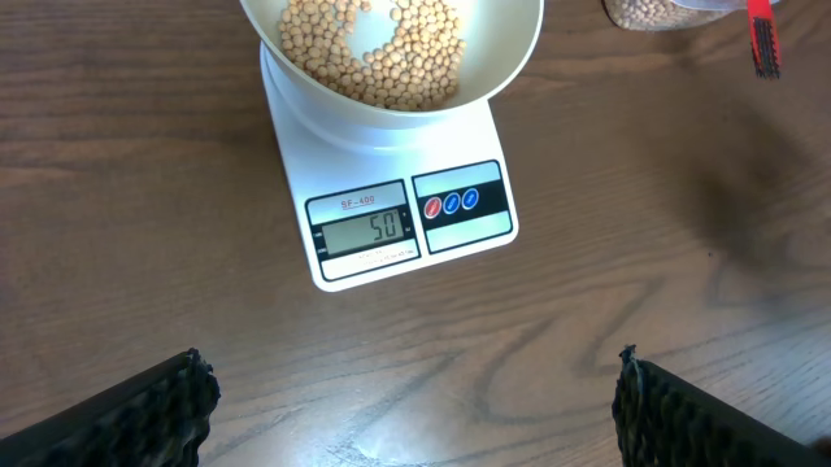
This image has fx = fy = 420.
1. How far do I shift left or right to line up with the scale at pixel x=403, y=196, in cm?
left 1.0 centimeters
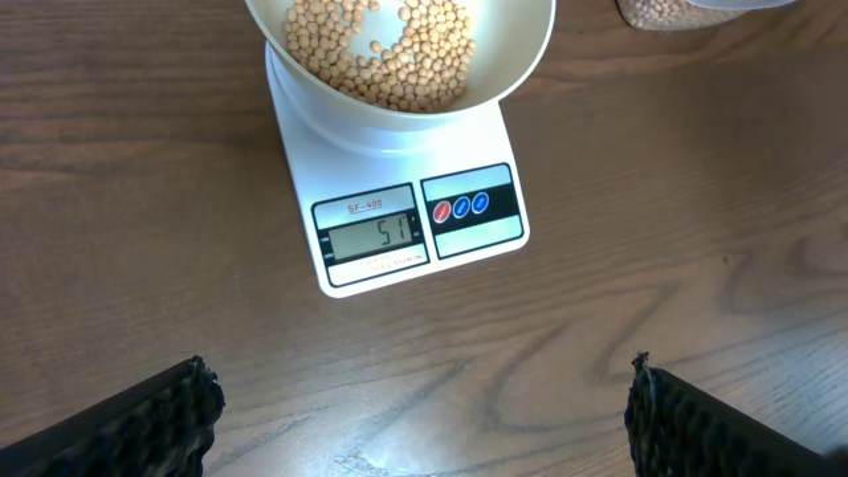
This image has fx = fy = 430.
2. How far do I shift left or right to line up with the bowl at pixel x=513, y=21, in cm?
right 5.2 centimeters
